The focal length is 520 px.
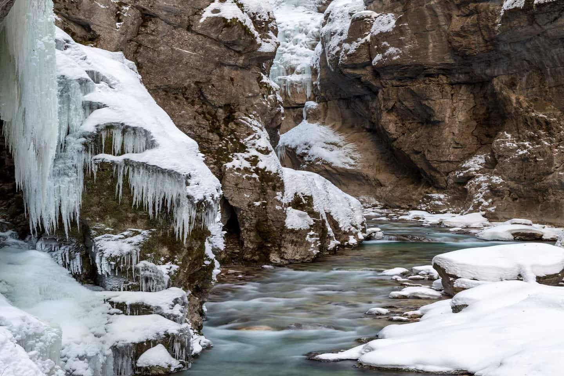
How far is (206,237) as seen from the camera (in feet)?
25.3

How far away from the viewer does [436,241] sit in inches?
745

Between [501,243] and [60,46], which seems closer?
[60,46]

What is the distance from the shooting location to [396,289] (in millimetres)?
11109

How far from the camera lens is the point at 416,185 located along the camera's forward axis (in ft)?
99.9

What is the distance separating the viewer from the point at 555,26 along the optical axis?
68.4 feet

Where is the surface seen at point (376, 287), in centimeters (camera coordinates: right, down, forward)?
(208, 218, 1147)

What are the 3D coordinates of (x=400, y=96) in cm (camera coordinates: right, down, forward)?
(651, -499, 2869)

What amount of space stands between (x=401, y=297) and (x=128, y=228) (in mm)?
5771

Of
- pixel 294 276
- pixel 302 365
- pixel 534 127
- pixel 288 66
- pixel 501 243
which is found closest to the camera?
pixel 302 365

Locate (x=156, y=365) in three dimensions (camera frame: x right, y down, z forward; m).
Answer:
(-1.42, 2.00, 5.93)

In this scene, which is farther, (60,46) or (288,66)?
(288,66)

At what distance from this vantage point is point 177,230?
22.8ft

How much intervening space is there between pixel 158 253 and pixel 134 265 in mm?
354

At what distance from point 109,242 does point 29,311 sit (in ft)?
4.63

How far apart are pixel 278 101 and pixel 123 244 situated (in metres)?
10.1

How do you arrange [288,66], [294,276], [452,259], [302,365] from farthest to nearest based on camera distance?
[288,66] > [294,276] > [452,259] > [302,365]

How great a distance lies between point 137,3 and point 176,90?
90.0 inches

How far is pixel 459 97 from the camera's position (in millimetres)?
27531

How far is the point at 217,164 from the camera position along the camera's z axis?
13.5 m

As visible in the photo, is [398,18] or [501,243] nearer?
[501,243]

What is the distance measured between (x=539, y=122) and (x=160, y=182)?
69.4ft

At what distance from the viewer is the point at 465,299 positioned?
770cm
